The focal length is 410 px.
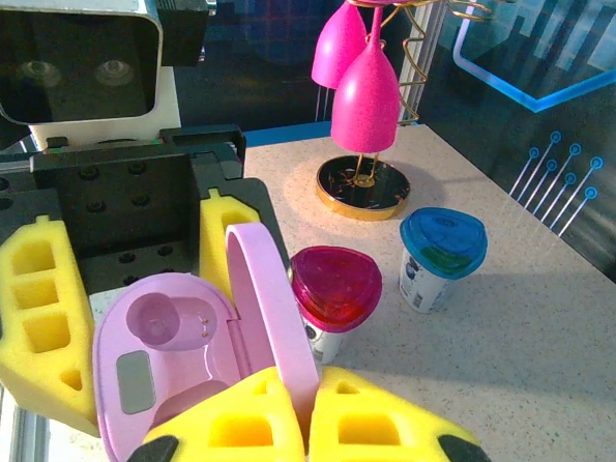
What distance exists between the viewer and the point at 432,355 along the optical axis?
1.512 ft

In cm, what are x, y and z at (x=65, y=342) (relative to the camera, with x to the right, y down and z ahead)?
(-7.0, 3.2, 11.4)

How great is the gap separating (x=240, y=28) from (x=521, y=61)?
18.15 inches

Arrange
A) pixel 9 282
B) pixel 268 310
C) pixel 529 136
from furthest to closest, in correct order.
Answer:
pixel 529 136, pixel 9 282, pixel 268 310

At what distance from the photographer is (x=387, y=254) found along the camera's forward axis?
1.897 feet

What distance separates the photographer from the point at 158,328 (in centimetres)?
11.9

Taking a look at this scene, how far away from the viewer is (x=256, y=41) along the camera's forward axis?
0.711m

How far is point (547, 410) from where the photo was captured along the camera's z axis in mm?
424

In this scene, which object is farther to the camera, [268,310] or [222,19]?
[222,19]

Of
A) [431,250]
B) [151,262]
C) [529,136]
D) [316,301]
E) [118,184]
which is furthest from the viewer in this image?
[529,136]

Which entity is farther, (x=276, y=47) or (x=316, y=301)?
(x=276, y=47)

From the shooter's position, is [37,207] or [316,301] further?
[316,301]

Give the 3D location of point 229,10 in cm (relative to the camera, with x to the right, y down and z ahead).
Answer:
(-12.8, -35.8, 66.2)

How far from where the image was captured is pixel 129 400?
3.98 inches

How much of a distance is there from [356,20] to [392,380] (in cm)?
49.4

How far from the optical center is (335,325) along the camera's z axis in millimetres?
362

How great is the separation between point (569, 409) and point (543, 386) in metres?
0.031

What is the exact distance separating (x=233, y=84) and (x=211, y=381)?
716 mm

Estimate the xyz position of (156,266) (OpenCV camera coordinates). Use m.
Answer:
(-0.065, 0.015, 0.173)

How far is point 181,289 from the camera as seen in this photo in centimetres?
11.8

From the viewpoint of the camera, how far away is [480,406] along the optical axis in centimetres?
42.1

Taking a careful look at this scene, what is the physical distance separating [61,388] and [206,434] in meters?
0.064
